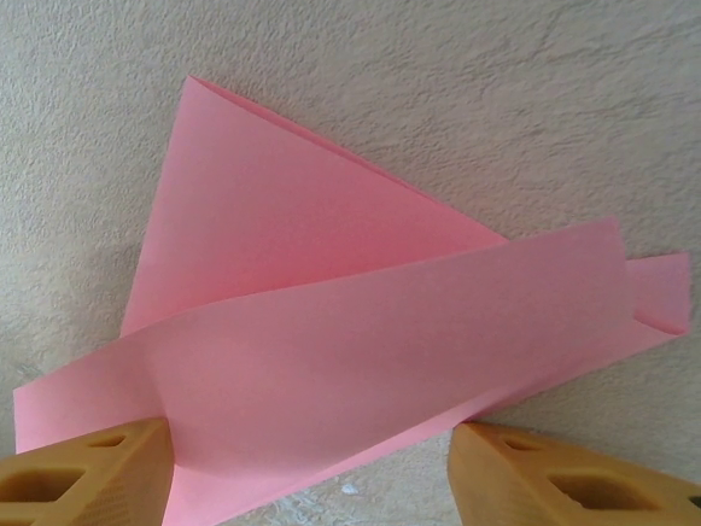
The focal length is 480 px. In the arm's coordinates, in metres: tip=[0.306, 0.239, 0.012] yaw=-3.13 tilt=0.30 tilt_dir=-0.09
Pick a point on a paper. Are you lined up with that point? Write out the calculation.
Paper: at (328, 332)
Going straight down, the gripper lands at: (316, 439)
Gap right in the image ≈ 0.002 m
Gap up in the image ≈ 0.026 m
Image right, in the arm's axes = (cos(yaw), sin(yaw)) = (cos(-3.13), sin(-3.13)) = (-1.000, -0.012)
Image up, in the arm's axes = (-sin(yaw), cos(yaw)) = (0.012, -1.000)
Move = gap right * image right + gap up * image up = 0.002 * (-1.000, -0.012) + 0.026 * (0.012, -1.000) = (-0.002, -0.026) m
Target = tip + move = (0.306, 0.239) + (-0.002, -0.026) = (0.304, 0.213) m
Length of the move = sqrt((-0.002)^2 + (-0.026)^2) = 0.026 m
Lined up (within 0.02 m)? 0.026 >= 0.02, so no
